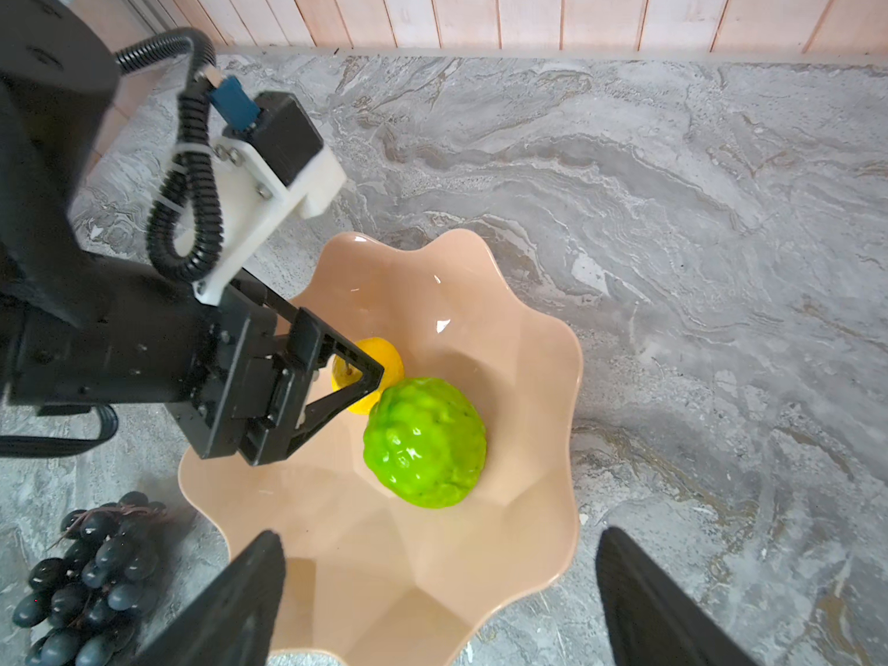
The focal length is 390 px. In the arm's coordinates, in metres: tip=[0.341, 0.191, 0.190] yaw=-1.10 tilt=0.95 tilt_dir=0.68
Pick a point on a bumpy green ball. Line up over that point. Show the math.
Bumpy green ball: pixel (426, 432)
Where the gripper would land: (502, 539)
Offset right in the image ~ -0.032 m
Offset up in the image ~ 0.049 m
Image right, in the arm's axes = (cos(yaw), sin(yaw)) = (cos(-1.10), sin(-1.10)) = (0.454, -0.891)
Image up, in the arm's axes = (-sin(yaw), cos(yaw)) = (0.891, 0.454)
Move = offset right * image right + offset up * image up = -0.032 * (0.454, -0.891) + 0.049 * (0.891, 0.454) = (0.029, 0.051) m
New position = tip + move = (0.341, 0.191) + (0.029, 0.051) = (0.370, 0.242) m
Distance to move = sqrt(0.029**2 + 0.051**2) = 0.059 m
Already lined up (within 0.02 m)? 0.059 >= 0.02, so no
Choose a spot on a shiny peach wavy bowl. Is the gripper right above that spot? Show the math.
Shiny peach wavy bowl: pixel (399, 578)
Where the gripper would land: (502, 539)
Offset right in the image ~ -0.064 m
Offset up in the image ~ -0.020 m
Image right, in the arm's axes = (cos(yaw), sin(yaw)) = (cos(-1.10), sin(-1.10)) = (0.454, -0.891)
Image up, in the arm's axes = (-sin(yaw), cos(yaw)) = (0.891, 0.454)
Move = offset right * image right + offset up * image up = -0.064 * (0.454, -0.891) + (-0.020) * (0.891, 0.454) = (-0.047, 0.048) m
New position = tip + move = (0.341, 0.191) + (-0.047, 0.048) = (0.294, 0.239) m
Distance to move = sqrt((-0.047)**2 + 0.048**2) = 0.067 m
Lined up (within 0.02 m)? 0.067 >= 0.02, so no
